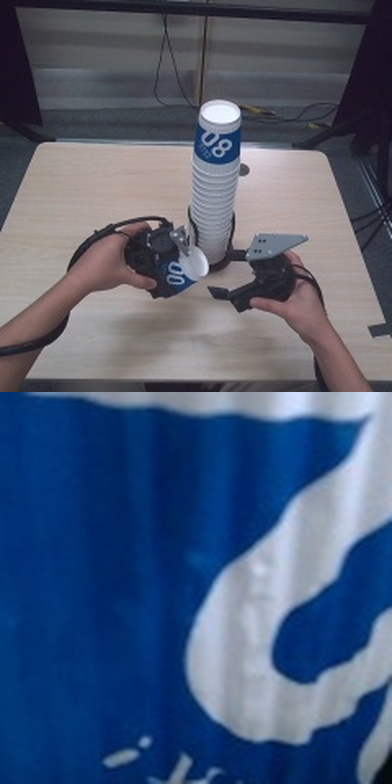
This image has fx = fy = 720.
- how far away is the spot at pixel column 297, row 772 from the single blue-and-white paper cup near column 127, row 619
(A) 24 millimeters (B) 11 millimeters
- A
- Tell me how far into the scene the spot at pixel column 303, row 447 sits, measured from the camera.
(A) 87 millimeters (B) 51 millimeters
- B
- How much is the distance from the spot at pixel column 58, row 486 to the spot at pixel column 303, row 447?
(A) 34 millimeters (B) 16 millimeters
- B
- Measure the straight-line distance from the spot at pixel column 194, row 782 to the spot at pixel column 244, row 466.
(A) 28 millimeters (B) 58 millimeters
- A
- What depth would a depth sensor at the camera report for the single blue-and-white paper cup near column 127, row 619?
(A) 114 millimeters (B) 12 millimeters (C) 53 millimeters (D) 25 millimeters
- C
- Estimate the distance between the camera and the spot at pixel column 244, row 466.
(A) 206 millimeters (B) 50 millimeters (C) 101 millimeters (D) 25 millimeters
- B
